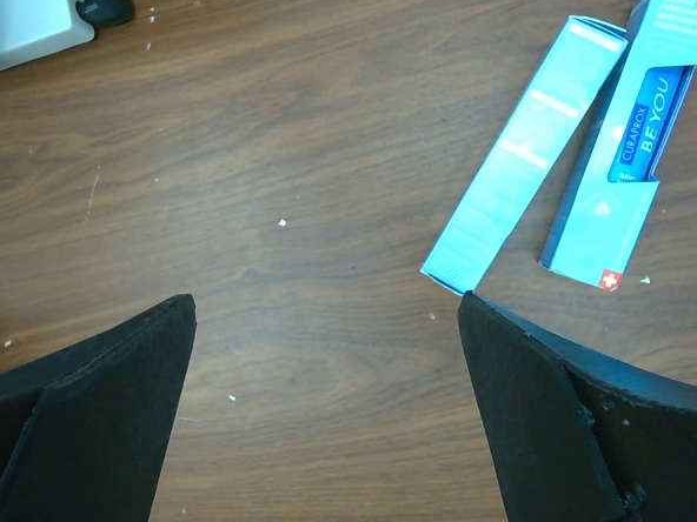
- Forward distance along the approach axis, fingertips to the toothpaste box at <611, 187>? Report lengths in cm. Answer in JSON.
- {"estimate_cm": 10.0}
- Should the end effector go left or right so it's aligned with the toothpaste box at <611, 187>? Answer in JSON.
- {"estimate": "right"}
